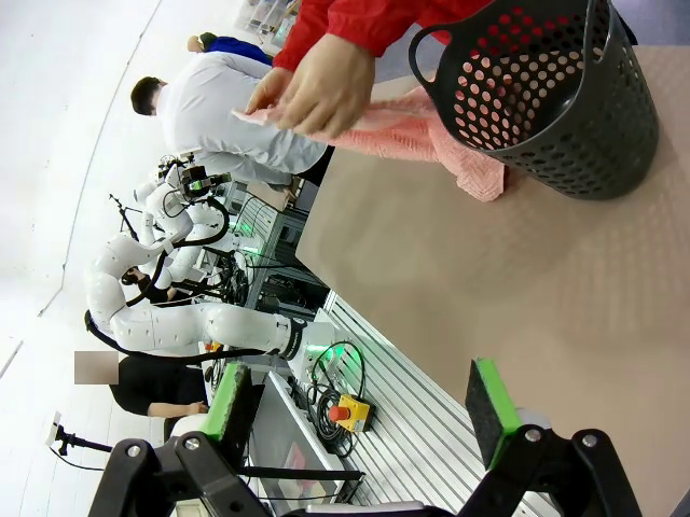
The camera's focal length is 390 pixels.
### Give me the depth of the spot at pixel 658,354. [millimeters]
318 millimeters

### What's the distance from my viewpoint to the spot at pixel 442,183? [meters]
0.723 meters

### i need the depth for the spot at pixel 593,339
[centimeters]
39.5 centimeters

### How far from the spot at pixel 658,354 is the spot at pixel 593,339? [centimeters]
8.9 centimeters

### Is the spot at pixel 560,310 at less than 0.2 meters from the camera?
no

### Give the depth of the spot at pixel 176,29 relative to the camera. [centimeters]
316.2 centimeters

